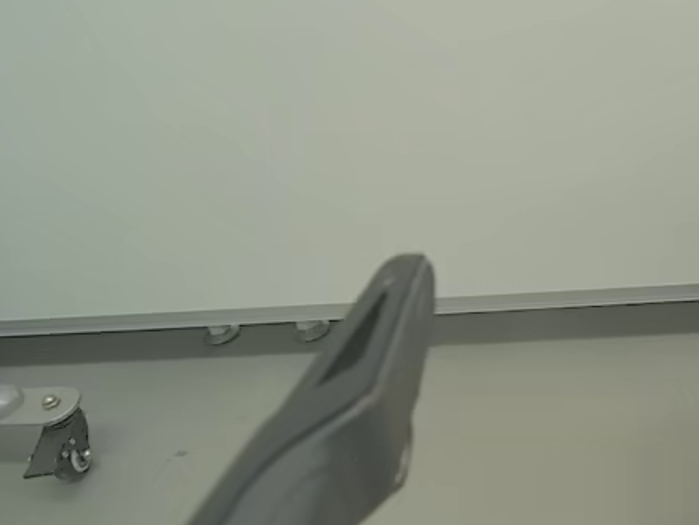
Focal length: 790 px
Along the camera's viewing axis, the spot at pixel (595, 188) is 28.1 inches out.
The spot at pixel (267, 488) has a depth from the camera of 3.1 inches.
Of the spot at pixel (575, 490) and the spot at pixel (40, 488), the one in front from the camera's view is the spot at pixel (575, 490).
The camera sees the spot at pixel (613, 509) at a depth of 25.8 inches.
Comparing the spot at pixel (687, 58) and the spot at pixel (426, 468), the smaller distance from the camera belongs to the spot at pixel (687, 58).
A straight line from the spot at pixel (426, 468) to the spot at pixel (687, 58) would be 17.8 inches long.
